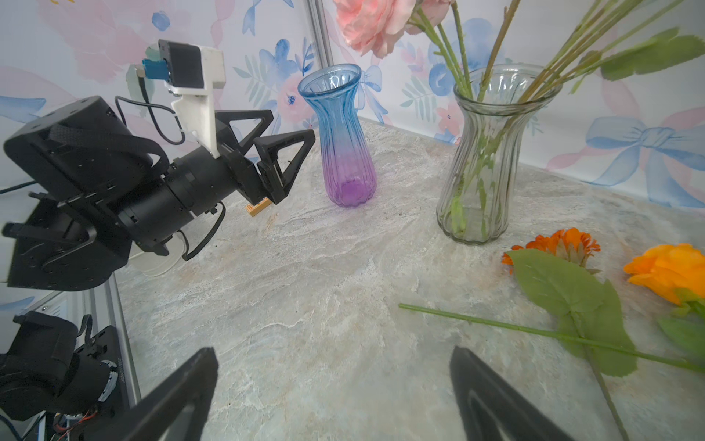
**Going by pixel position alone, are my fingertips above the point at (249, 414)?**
Yes.

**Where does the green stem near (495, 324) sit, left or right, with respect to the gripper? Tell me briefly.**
That's right.

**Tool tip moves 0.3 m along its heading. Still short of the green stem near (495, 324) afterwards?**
no

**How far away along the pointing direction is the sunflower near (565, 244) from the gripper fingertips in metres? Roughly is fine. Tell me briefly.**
Approx. 0.20 m.

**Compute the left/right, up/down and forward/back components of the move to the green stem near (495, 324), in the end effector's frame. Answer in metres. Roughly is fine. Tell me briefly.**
It's 0.20 m right, 0.16 m down and 0.17 m forward.

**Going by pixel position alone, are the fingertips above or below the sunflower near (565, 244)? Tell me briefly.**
The fingertips appear below the sunflower near (565, 244) in the image.

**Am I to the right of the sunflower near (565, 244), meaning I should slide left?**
no

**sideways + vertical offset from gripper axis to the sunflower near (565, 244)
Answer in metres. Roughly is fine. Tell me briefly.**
Move the gripper 0.28 m right and 0.07 m down.

